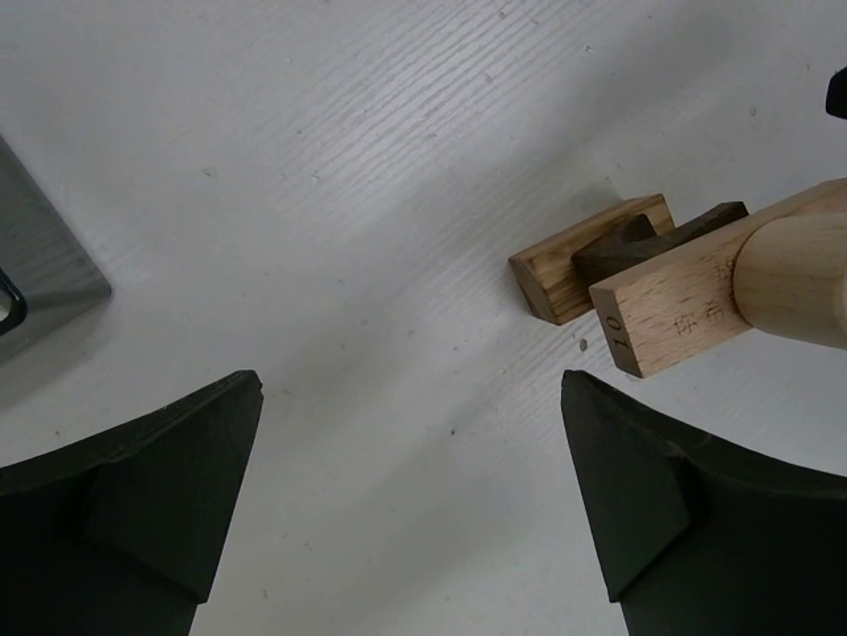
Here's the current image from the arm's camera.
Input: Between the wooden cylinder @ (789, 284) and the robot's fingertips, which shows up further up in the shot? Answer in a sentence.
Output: In the shot, the wooden cylinder @ (789, 284) appears further up.
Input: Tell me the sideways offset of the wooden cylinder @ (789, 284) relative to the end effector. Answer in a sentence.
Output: To line the gripper up with the wooden cylinder @ (789, 284), it needs to move 82 millimeters to the right.
